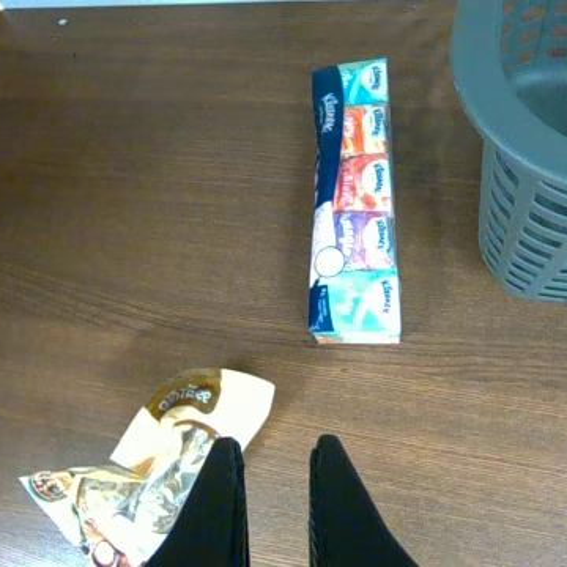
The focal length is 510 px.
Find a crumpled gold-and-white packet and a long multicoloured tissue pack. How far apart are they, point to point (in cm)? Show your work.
Crumpled gold-and-white packet: at (153, 463), depth ≈ 41.4 cm
Long multicoloured tissue pack: at (353, 207), depth ≈ 44.2 cm
Offset in the image plane ≈ 26.9 cm
Depth offset = 44.2 − 41.4 = 2.8 cm
Total distance = √(offset in the image plane² + depth offset²) = √(26.9² + 2.8²) = 27.0 cm
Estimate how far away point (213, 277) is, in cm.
51.0
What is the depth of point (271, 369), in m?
0.469
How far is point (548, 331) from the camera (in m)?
0.434
